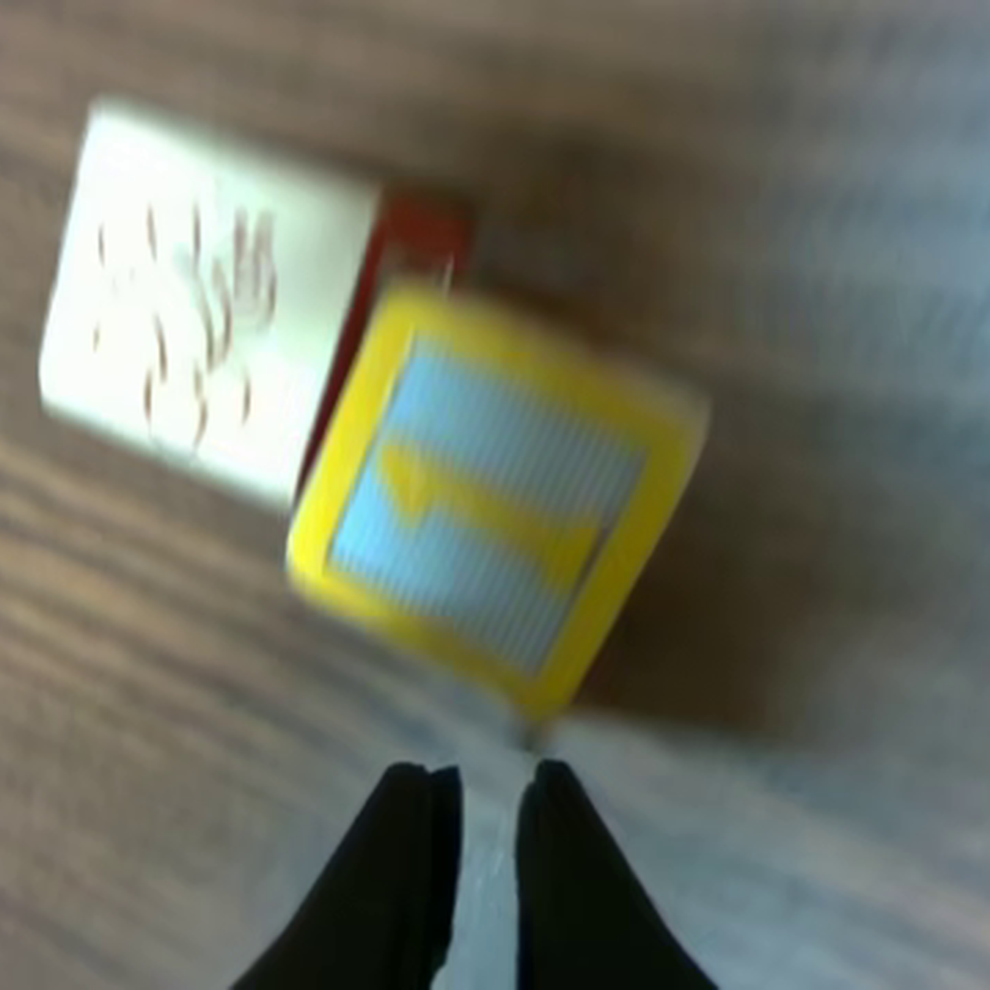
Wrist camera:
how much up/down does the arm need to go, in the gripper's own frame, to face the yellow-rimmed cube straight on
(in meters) Move 0.043m up.
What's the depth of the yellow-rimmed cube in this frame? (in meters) About 0.075m.
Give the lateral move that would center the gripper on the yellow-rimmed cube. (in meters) Maybe 0.006m right.
